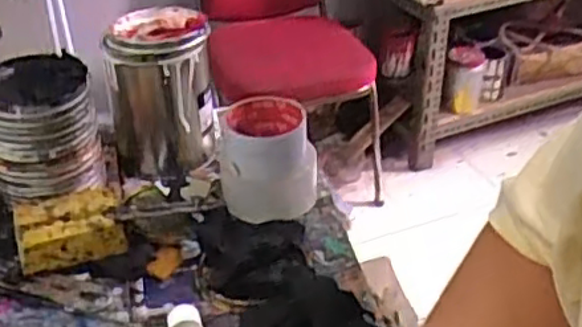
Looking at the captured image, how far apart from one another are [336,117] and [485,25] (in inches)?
22.64

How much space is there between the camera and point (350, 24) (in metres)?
2.252

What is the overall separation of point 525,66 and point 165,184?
190.4cm

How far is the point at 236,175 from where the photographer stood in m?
0.715

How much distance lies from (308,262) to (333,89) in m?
1.184

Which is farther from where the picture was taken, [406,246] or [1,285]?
[406,246]

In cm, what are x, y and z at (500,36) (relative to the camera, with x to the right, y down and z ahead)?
(66.7, -40.6, 239.8)

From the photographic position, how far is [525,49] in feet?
8.073

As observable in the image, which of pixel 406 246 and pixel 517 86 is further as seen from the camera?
pixel 517 86

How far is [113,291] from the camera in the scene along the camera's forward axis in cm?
62.8

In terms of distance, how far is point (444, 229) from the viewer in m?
2.087

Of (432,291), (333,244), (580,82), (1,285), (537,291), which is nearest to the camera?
(537,291)

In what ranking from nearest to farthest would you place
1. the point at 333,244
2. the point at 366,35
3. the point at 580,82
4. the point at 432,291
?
the point at 333,244, the point at 432,291, the point at 366,35, the point at 580,82

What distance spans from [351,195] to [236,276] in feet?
5.058

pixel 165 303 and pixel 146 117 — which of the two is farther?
pixel 146 117

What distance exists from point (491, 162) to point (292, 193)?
67.89 inches

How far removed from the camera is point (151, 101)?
764 millimetres

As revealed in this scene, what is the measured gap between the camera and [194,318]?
0.604 metres

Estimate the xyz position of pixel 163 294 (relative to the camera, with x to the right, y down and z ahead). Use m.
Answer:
(-0.112, 0.115, 0.653)

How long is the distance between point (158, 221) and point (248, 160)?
0.335 ft

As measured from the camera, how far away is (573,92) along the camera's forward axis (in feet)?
8.173

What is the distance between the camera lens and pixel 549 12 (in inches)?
103.03

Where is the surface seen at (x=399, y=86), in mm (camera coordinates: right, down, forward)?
(345, -244, 2380)
